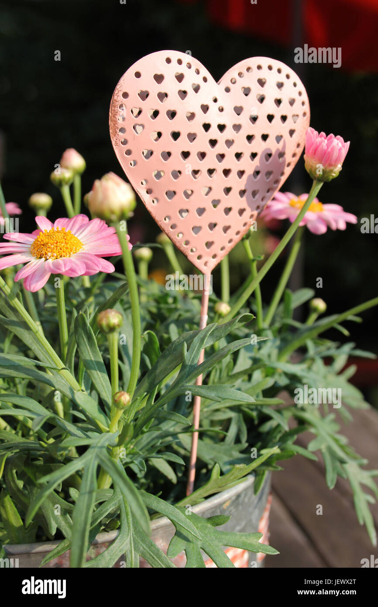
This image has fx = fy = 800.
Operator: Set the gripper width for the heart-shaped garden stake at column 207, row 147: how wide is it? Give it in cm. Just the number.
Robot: 7.6
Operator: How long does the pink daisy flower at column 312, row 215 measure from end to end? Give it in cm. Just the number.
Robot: 4.6
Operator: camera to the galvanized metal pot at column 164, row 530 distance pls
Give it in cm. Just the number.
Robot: 31.7
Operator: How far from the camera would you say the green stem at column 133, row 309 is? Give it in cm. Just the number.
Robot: 28.3
